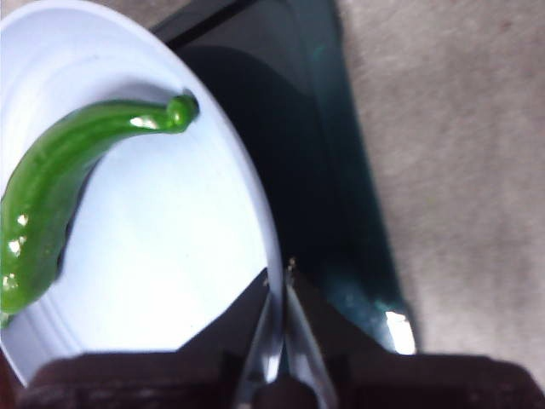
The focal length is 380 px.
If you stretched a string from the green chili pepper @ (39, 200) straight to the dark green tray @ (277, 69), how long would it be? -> 12.3 centimetres
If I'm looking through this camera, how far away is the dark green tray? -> 14.4 centimetres
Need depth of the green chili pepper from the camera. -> 17.6 centimetres
